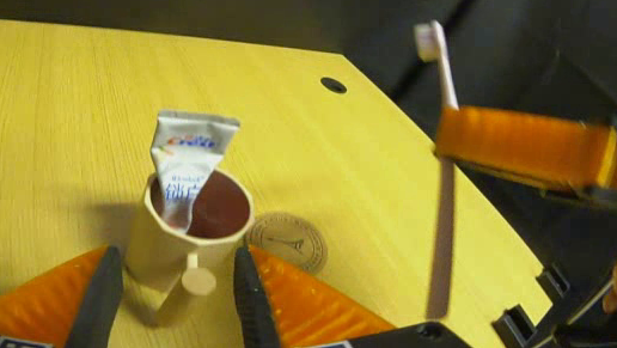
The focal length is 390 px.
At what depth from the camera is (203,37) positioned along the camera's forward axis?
585 millimetres

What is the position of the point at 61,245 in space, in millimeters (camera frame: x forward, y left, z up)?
(257, 186, -77)

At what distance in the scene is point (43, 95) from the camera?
34.3 centimetres

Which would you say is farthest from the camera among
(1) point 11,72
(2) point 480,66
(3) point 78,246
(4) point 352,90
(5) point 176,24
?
(2) point 480,66

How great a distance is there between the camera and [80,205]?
29.0 cm

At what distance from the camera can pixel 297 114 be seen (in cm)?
55.1

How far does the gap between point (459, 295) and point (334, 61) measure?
557 millimetres

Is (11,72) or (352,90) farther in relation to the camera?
(352,90)

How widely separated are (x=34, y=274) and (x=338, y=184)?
0.352 metres

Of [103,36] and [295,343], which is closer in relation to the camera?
[295,343]

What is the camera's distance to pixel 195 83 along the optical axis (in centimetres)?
49.5

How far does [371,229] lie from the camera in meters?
0.449

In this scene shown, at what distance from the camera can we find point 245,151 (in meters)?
0.446

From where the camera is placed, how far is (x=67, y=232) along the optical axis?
26.7cm

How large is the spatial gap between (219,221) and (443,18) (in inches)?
32.81

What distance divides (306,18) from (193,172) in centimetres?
53.5

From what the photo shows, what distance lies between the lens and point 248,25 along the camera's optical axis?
605 mm

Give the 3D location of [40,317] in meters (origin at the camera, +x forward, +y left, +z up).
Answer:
(0.087, 0.071, -0.055)

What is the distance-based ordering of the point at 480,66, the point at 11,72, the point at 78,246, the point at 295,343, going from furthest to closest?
the point at 480,66
the point at 11,72
the point at 78,246
the point at 295,343

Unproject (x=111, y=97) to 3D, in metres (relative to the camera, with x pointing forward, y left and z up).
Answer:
(0.396, 0.228, 0.097)

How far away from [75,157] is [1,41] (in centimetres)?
25.1

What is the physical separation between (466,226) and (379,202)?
16.4 centimetres

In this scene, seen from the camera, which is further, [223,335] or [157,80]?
[157,80]
